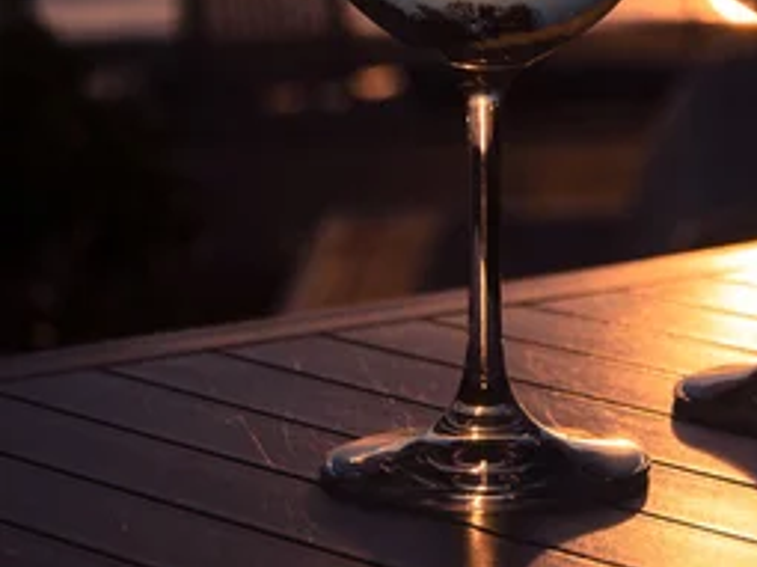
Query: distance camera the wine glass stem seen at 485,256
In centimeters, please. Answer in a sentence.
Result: The z-distance from the camera to the wine glass stem seen at 485,256 is 94.2 centimeters.
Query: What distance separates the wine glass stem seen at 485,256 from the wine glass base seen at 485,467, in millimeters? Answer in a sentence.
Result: Measured in 3D, the distance from the wine glass stem seen at 485,256 to the wine glass base seen at 485,467 is 47 millimeters.
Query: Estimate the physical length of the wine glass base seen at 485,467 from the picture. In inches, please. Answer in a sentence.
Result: At its longest, the wine glass base seen at 485,467 measures roughly 2.8 inches.
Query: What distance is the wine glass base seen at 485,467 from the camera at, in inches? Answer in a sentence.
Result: From the lens, the wine glass base seen at 485,467 is about 36.4 inches away.
